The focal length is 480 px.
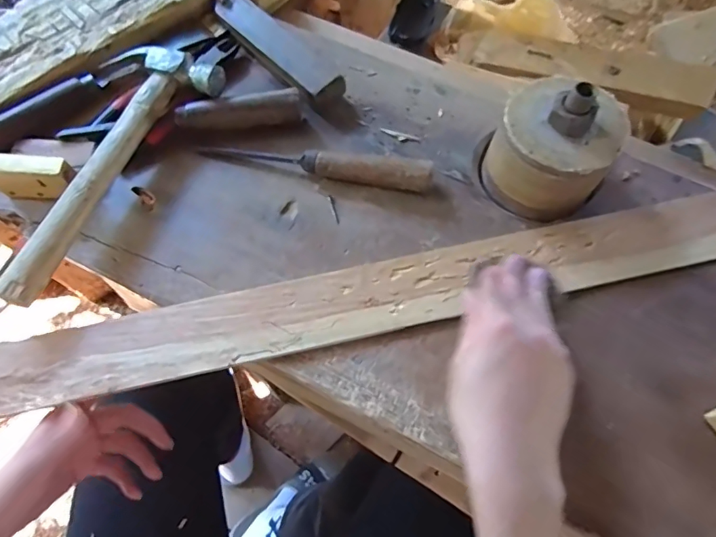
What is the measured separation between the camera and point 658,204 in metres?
0.45

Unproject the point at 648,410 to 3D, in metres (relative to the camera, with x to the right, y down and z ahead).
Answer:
(0.220, 0.108, 0.376)

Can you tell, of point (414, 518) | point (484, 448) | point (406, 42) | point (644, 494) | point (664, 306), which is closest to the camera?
point (484, 448)

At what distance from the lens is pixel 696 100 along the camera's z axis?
1.767 feet

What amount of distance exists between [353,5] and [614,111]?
0.55 m

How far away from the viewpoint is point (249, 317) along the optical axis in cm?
40.0

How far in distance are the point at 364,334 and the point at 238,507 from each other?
0.73 m

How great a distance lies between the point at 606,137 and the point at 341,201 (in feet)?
0.75

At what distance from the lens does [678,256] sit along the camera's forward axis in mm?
434

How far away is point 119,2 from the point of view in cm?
51.5

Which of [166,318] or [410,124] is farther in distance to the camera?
[410,124]

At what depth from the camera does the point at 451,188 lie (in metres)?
0.46

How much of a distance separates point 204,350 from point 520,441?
0.25m

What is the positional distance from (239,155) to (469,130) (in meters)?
0.23

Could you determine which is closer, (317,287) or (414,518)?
(317,287)

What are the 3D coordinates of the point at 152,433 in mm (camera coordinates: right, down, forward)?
(-183, 146, 411)

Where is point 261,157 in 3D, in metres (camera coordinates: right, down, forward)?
(-0.097, -0.111, 0.472)

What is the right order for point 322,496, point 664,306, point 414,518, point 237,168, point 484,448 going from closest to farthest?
point 484,448 → point 664,306 → point 237,168 → point 414,518 → point 322,496

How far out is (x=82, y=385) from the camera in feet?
1.23

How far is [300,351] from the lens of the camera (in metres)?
0.39

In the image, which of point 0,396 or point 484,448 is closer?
point 484,448

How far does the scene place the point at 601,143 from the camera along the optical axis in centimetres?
39.9

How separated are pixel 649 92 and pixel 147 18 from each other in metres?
0.56
